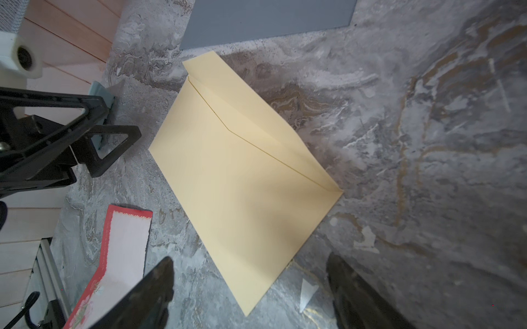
Give me the side offset to the yellow envelope near [257, 193], measured from the fingertips.
2 millimetres to the right.
Given the gripper's current pointing direction, how far ahead of the fingertips is the yellow envelope near [257, 193]?
Roughly 63 millimetres.
